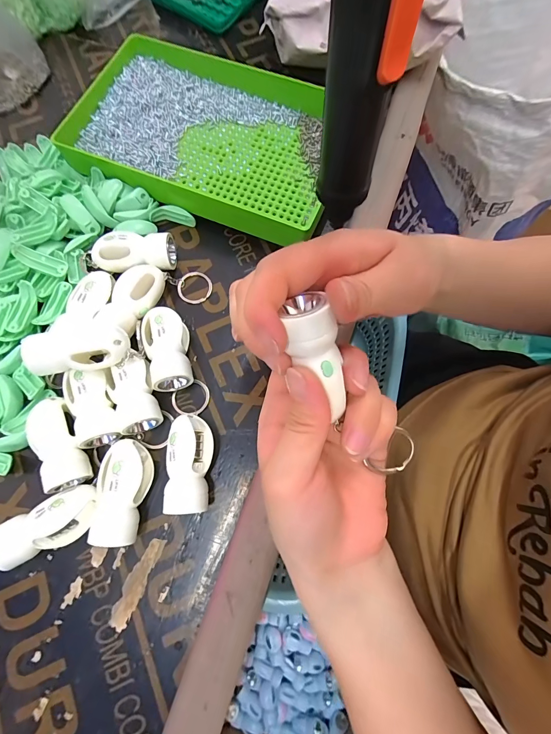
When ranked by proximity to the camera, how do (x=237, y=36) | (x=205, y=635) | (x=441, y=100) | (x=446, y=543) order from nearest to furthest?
(x=205, y=635) < (x=446, y=543) < (x=237, y=36) < (x=441, y=100)

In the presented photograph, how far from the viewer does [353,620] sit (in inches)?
6.81

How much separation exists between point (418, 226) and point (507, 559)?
1.792 feet

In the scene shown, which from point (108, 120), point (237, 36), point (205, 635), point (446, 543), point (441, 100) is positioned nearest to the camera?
point (205, 635)

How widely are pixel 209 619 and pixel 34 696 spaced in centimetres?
12.2

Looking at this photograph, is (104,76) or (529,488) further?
(104,76)

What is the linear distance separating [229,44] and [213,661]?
568 mm

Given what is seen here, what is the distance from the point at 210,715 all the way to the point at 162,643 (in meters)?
0.048

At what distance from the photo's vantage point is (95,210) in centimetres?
28.5

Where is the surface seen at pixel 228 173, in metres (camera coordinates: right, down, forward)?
(-0.044, -0.179, 0.302)

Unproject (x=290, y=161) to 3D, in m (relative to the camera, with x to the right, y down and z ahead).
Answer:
(0.014, -0.193, 0.307)

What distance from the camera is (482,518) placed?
10.02 inches

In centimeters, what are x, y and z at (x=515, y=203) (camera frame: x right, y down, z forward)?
(32.9, -22.5, 45.5)

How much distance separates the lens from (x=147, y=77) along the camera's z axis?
0.315 m

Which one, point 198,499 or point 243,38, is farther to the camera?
point 243,38

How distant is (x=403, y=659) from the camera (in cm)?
17.6

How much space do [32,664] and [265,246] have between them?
34.9 centimetres

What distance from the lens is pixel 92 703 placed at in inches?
8.19

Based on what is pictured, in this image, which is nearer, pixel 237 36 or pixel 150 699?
pixel 150 699

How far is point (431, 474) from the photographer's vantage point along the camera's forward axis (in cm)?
29.3

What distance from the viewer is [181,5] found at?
36.8 centimetres

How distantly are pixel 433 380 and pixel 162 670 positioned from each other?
0.377 meters

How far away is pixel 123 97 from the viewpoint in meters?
0.309
